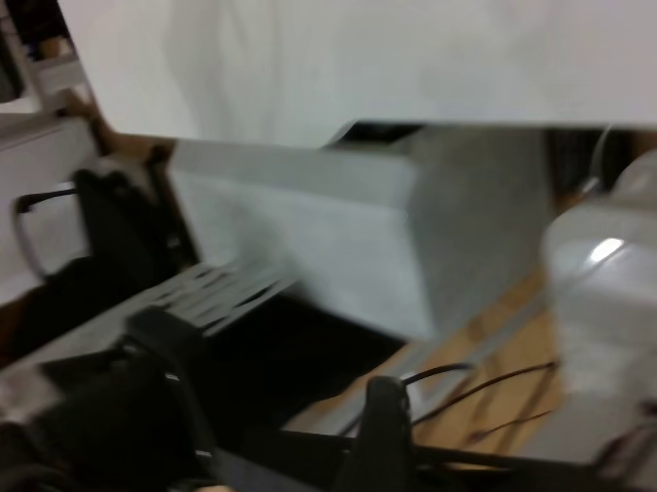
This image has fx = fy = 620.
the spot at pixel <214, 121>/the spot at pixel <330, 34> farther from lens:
the spot at pixel <214, 121>
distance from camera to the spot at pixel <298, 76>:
49.4 centimetres
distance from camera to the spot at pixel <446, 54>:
37.6 centimetres
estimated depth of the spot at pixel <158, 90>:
69.3 centimetres
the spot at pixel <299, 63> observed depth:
48.6 centimetres
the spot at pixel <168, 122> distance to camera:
70.8 centimetres
